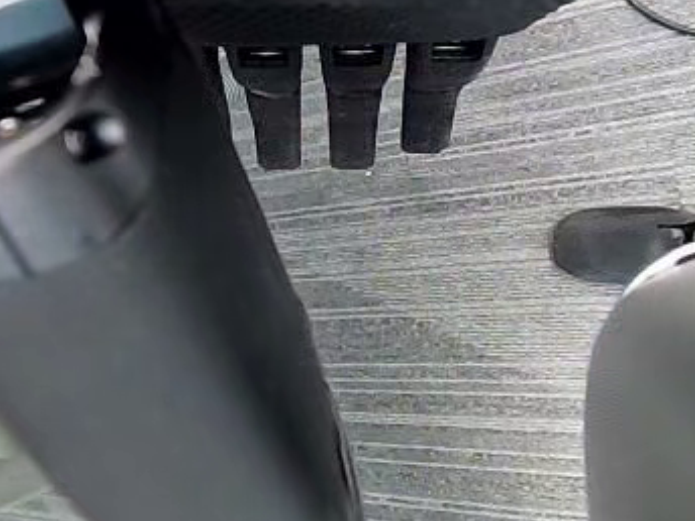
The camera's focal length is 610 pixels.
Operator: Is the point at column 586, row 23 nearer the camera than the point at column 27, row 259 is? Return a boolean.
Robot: false
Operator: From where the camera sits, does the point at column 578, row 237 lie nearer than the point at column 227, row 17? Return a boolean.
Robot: false
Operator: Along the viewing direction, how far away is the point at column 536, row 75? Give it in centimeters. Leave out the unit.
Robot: 60.9
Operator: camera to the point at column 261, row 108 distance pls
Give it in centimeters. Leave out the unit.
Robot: 15.3
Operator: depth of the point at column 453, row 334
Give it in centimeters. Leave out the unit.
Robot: 66.1
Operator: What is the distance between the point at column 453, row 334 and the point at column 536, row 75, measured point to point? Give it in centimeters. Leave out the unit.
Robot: 27.9
